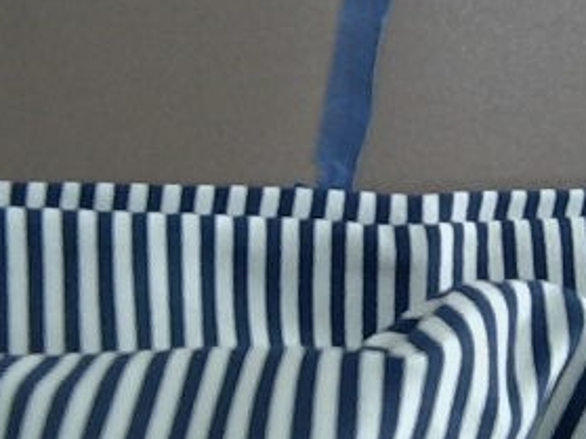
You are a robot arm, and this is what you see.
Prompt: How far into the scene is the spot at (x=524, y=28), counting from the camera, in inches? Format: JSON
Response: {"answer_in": 8.4}

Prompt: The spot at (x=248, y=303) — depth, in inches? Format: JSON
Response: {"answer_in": 7.7}

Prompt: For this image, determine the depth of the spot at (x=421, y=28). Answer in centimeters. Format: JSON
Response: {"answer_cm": 21.1}

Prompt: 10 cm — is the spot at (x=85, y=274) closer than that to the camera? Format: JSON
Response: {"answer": false}

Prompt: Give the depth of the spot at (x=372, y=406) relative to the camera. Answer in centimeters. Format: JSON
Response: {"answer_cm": 17.8}

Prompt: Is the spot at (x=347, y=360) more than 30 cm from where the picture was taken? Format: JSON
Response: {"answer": false}

